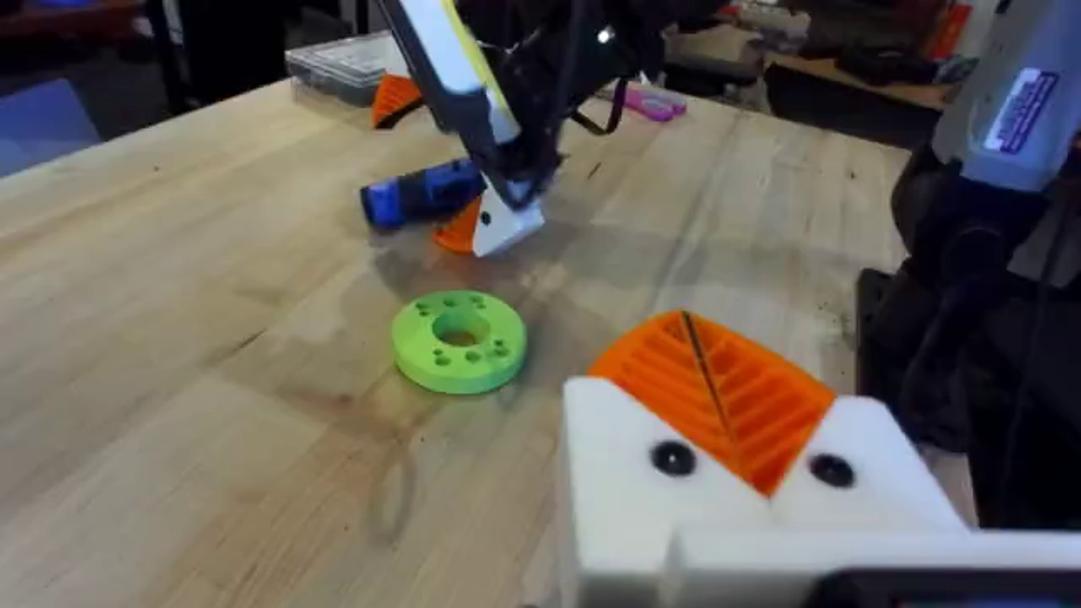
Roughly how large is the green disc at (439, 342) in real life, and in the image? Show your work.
True size ≈ 8.6 cm
Edge pixels: (392, 342), (526, 342)
Size in the image = 526 - 392 = 134 px
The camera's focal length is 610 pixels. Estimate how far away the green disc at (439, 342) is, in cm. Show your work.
Distance from the camera = focal length · true size / size in the image = 610 · 8.6 / 134 = 39.1 cm
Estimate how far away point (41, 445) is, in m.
0.32
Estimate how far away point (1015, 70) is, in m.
0.34
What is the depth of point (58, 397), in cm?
34.8
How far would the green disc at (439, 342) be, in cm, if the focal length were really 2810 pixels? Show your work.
Distance from the camera = focal length · true size / size in the image = 2810 · 8.6 / 134 = 180.3 cm
